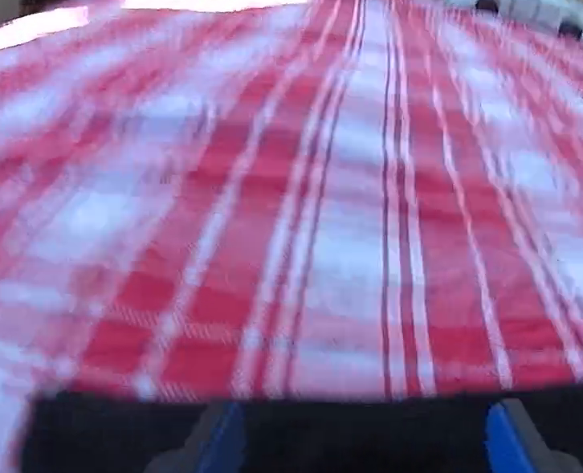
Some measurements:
- Is the point at (534, 360) or is the point at (67, 446) the farther one from the camera? Answer in a sentence.
- Of the point at (534, 360) and the point at (67, 446), the one sitting further away is the point at (534, 360).
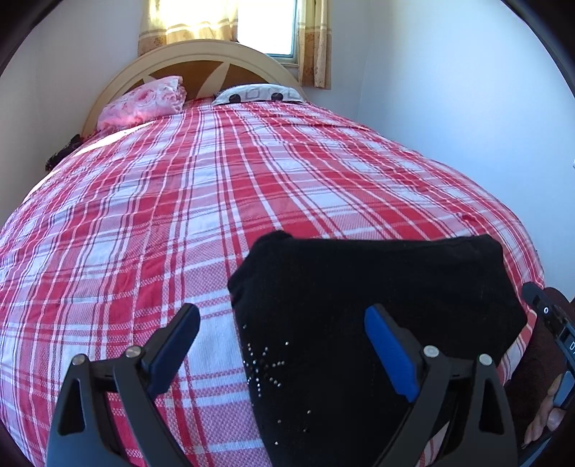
- Is the point at (306, 81) or is the point at (285, 140) the farther one from the camera? Answer in a sentence.
- Of the point at (306, 81) and the point at (285, 140), the one sitting further away is the point at (306, 81).
